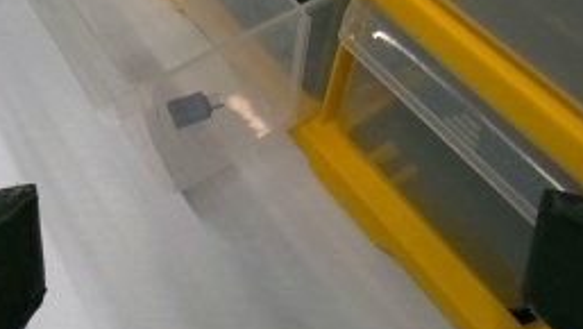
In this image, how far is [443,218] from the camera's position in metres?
0.212

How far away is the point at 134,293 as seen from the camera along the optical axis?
0.218 metres

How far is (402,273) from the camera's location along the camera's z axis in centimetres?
23.7

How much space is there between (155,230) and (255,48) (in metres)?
0.110

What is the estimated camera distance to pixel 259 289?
22.5 centimetres

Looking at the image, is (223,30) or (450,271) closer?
(450,271)

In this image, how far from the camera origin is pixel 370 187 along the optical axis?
232mm

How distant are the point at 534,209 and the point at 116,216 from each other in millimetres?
177

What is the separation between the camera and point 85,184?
24.2cm

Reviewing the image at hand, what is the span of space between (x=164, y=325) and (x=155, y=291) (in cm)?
1.6

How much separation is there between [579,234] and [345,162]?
0.156 m

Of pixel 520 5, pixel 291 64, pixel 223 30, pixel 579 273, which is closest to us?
pixel 579 273

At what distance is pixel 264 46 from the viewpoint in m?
0.174

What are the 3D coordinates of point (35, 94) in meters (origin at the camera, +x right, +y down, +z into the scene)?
(-0.147, -0.041, 0.268)

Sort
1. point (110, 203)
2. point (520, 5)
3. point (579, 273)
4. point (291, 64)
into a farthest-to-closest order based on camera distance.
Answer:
point (110, 203)
point (291, 64)
point (520, 5)
point (579, 273)

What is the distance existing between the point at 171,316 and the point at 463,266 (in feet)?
0.418

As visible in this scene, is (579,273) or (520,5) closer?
(579,273)

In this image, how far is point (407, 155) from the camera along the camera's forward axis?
21.0cm

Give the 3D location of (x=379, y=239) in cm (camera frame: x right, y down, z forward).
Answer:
(4.0, 3.5, 23.4)

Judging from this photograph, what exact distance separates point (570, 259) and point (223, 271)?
16.6cm

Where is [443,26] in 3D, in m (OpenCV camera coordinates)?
(0.045, -0.041, 0.153)

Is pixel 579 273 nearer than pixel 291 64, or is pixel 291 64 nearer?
pixel 579 273

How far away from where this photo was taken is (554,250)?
8.8cm
